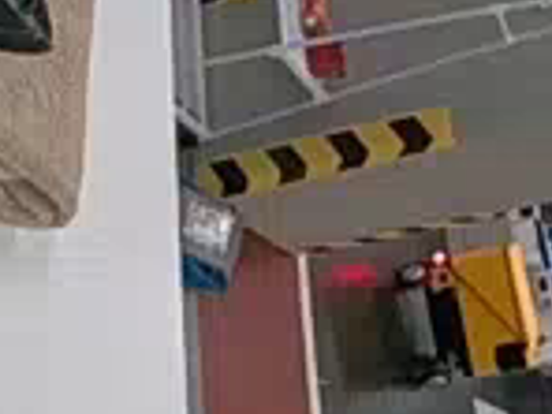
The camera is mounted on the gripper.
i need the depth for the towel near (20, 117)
~388 millimeters.

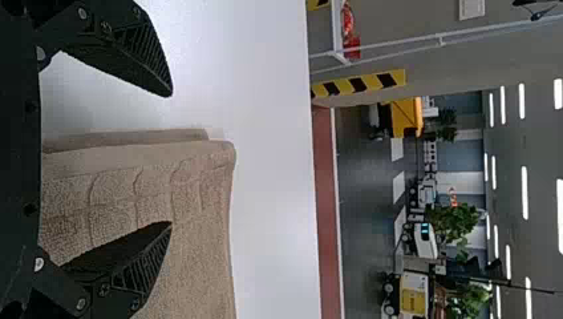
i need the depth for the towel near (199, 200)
~245 millimeters.

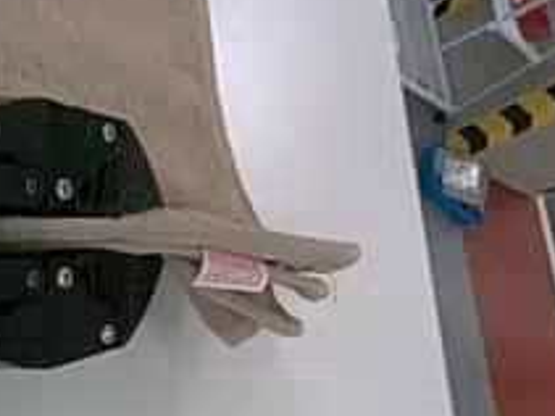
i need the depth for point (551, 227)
~2978 millimeters.

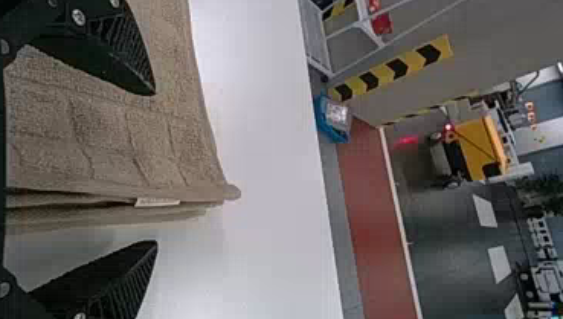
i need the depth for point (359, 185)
~2512 millimeters.

